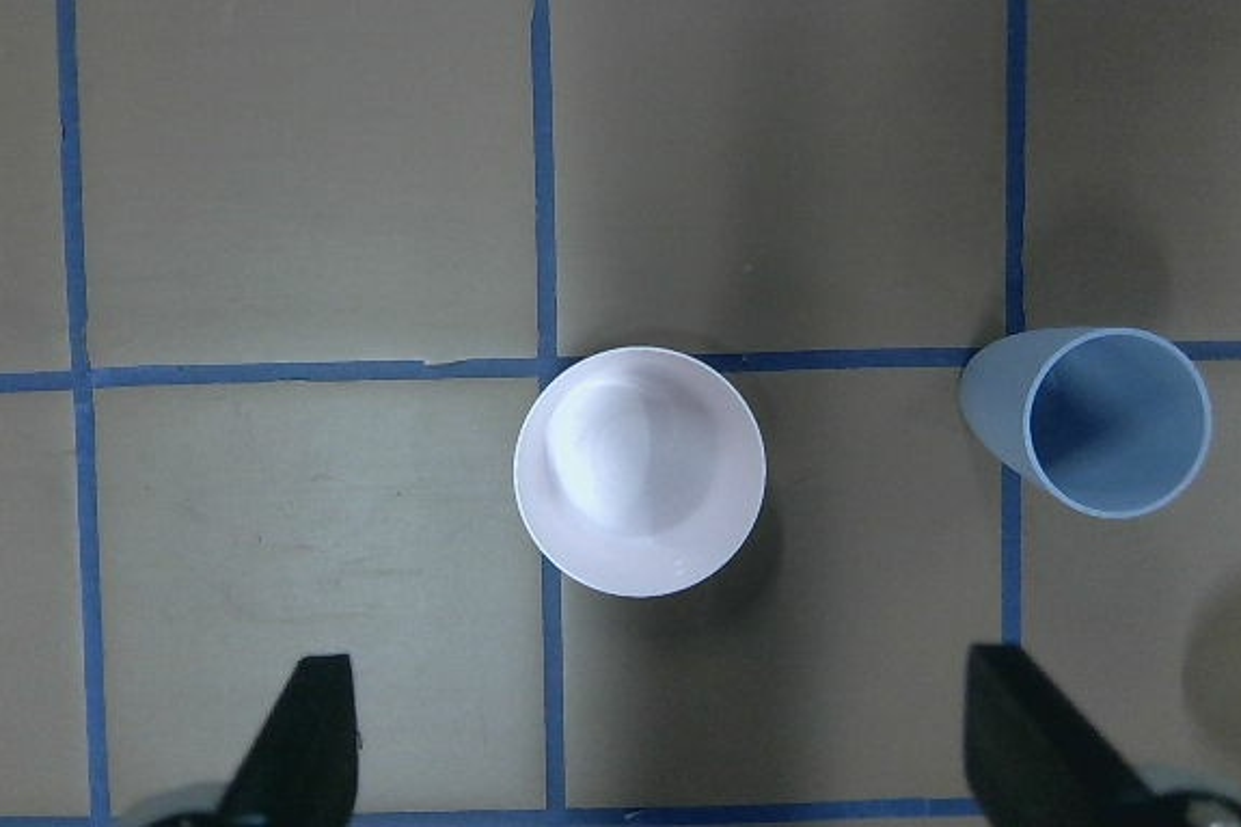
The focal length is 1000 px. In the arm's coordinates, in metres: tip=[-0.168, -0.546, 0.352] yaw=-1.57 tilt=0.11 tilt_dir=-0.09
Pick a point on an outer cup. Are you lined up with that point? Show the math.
Outer cup: pixel (1099, 411)
Going straight down, the gripper lands at: (600, 424)
Offset right in the image ≈ 0.241 m
Offset up in the image ≈ 0.004 m
Image right, in the arm's axes = (cos(yaw), sin(yaw)) = (cos(-1.57), sin(-1.57)) = (0.001, -1.000)
Image up, in the arm's axes = (-sin(yaw), cos(yaw)) = (1.000, 0.001)
Move = offset right × image right + offset up × image up = 0.241 × (0.001, -1.000) + 0.004 × (1.000, 0.001) = (0.004, -0.241) m
New position = tip + move = (-0.168, -0.546) + (0.004, -0.241) = (-0.164, -0.787) m
Distance to move = √(0.004² + (-0.241)²) = 0.241 m
Lined up (within 0.02 m)? 0.241 ≥ 0.02, so no
